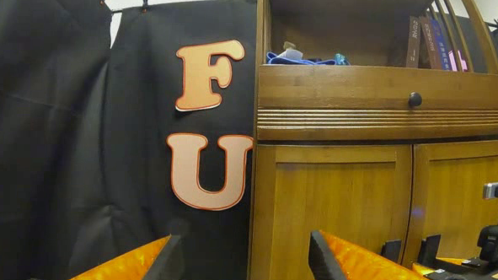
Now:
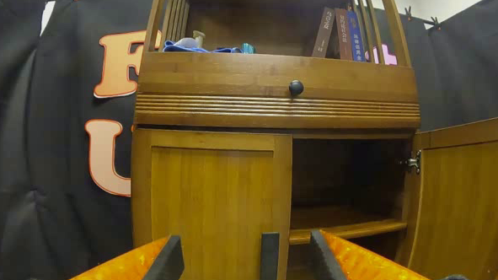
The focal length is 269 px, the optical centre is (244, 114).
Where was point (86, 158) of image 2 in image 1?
[167, 172]
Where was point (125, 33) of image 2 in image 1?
[203, 44]
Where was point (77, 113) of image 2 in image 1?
[156, 127]
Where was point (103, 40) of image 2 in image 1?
[180, 52]
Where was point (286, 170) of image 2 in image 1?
[406, 181]
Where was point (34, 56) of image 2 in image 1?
[107, 69]
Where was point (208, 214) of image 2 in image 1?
[331, 229]
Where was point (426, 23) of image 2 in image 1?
[490, 25]
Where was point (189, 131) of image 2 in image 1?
[315, 145]
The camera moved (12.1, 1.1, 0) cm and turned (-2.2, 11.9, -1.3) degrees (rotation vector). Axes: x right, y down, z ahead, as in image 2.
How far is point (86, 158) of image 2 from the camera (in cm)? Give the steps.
Match in image 1: (167, 172)
Lens distortion: too large to triangulate
Depth by eye ≈ 91.4 cm
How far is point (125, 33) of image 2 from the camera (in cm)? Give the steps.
Match in image 1: (203, 44)
Lens distortion: too large to triangulate
Depth by eye ≈ 101.2 cm
